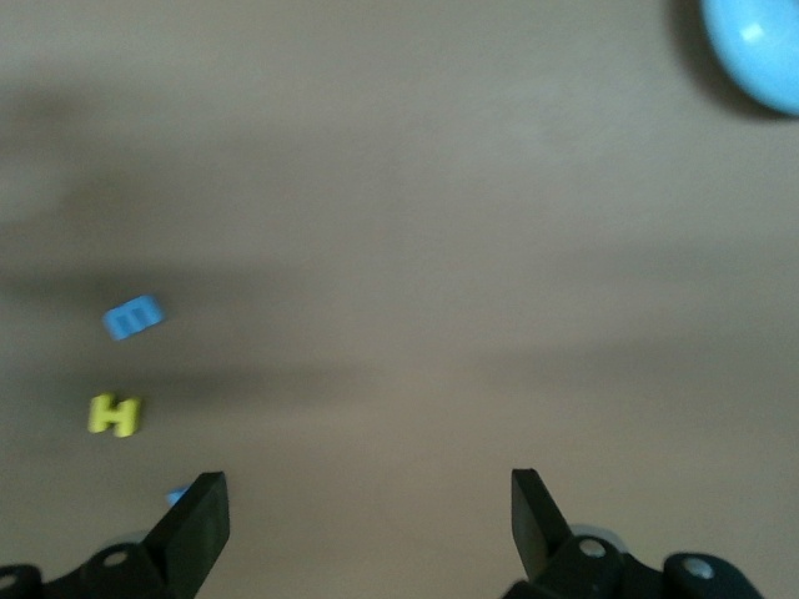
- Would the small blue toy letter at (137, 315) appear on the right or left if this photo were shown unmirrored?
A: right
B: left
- B: left
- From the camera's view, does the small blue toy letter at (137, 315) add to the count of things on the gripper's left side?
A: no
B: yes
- B: yes
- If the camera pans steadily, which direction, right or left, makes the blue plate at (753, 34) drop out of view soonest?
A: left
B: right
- A: left
